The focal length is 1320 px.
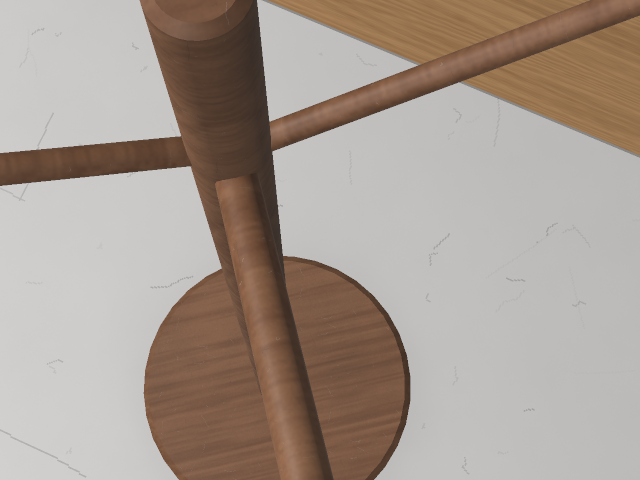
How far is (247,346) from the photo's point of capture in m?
0.484

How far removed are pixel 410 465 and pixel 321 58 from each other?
210 mm

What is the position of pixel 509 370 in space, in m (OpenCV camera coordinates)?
(0.091, 0.063, 0.638)

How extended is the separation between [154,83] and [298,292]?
0.441 feet

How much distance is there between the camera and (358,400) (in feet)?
2.036

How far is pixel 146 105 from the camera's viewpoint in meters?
0.670

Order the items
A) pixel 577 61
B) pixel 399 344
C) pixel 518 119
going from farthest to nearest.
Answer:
pixel 577 61, pixel 518 119, pixel 399 344

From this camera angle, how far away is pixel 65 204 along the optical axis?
658mm

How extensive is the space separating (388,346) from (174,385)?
10.2cm

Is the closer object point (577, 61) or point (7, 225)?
point (7, 225)

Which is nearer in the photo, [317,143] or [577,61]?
[317,143]

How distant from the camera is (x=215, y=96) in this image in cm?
22.0

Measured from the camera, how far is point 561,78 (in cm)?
152.1

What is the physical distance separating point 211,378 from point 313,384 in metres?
0.048

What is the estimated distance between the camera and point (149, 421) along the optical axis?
24.41 inches

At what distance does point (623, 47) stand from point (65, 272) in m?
1.030

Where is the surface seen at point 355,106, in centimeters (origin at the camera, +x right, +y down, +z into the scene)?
(0.7, -2.7, 26.4)

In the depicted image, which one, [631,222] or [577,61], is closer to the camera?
[631,222]

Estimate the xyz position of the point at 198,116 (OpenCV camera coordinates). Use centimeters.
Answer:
(-2.1, -2.1, 23.0)

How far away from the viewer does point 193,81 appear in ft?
0.699

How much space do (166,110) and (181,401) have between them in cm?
15.0

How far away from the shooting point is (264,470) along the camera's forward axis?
24.12 inches

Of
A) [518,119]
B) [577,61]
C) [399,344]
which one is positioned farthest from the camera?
[577,61]
